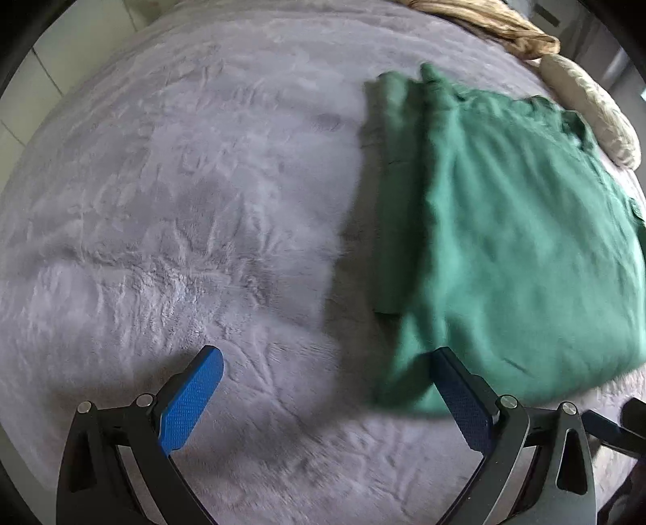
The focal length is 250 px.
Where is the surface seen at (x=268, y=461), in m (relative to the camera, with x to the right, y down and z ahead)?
(-0.029, 0.103, 0.106)

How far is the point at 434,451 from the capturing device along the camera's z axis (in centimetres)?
10.5

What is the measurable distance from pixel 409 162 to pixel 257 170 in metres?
0.102

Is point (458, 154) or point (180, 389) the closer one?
point (180, 389)

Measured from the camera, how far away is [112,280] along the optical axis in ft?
0.409

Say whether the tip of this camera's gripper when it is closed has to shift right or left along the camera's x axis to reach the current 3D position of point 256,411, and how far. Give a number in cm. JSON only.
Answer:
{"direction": "left", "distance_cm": 3.5}

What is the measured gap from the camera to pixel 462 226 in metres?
0.133

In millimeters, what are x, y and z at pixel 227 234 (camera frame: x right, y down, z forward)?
(-58, -24, 143)

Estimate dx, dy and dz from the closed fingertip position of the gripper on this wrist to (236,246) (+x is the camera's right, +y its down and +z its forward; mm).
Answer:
(-51, -51, 11)

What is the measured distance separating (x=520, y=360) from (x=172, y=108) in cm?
34.7

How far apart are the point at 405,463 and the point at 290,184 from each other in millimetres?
186

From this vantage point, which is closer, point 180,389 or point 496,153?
point 180,389

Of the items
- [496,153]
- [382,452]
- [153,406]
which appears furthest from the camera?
[496,153]

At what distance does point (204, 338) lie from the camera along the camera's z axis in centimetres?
12.6

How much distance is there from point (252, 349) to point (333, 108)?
189mm

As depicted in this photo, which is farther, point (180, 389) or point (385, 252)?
point (385, 252)

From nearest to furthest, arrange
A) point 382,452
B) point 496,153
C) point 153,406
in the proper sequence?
1. point 153,406
2. point 382,452
3. point 496,153

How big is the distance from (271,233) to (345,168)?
6.8cm

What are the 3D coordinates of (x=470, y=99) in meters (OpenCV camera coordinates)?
(0.147, -0.172, 0.164)

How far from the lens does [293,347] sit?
12.7 centimetres

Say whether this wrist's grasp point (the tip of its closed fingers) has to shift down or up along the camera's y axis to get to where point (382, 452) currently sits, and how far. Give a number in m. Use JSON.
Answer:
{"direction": "down", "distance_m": 0.064}

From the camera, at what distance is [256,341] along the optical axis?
0.419 ft

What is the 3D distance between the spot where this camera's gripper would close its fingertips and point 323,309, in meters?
0.016

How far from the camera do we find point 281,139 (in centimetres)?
16.3

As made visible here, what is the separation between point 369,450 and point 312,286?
3.90 inches

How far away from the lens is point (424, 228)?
0.127m

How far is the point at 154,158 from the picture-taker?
0.152 metres
